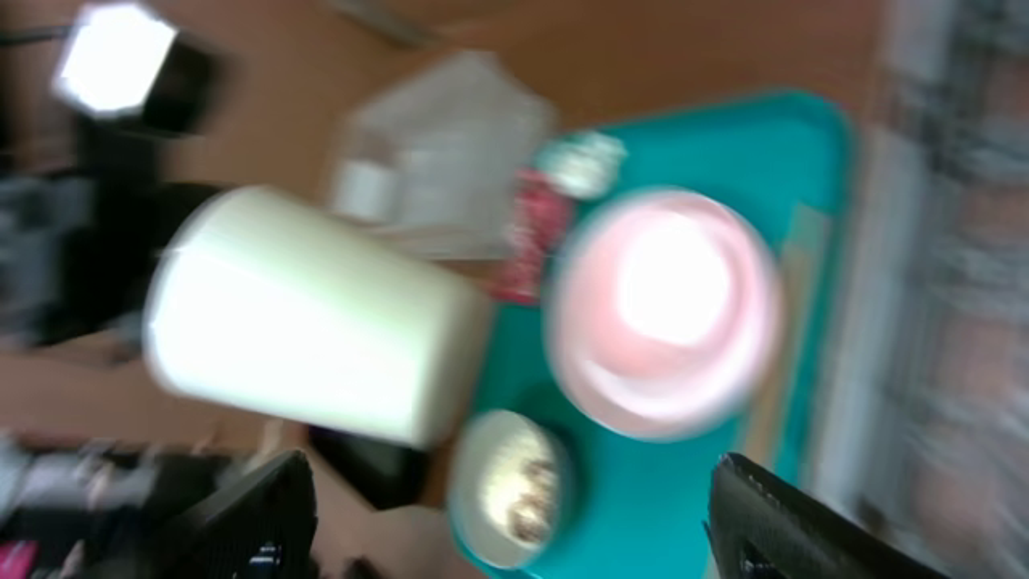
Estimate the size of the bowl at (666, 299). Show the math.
Real size ≈ 18.5 cm
Opposite edges: (606, 427), (718, 204)
Size in the image = √((718 − 606)² + (427 − 204)²) = 250 px
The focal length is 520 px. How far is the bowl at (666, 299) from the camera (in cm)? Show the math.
Depth = focal length × real size ÷ size in the image = 520 × 18.5 ÷ 250 = 38.5 cm
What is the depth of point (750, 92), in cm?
40.3
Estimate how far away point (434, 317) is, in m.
0.168
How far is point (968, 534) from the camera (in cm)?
24.4
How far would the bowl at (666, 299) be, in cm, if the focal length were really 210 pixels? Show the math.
Depth = focal length × real size ÷ size in the image = 210 × 18.5 ÷ 250 = 15.5 cm
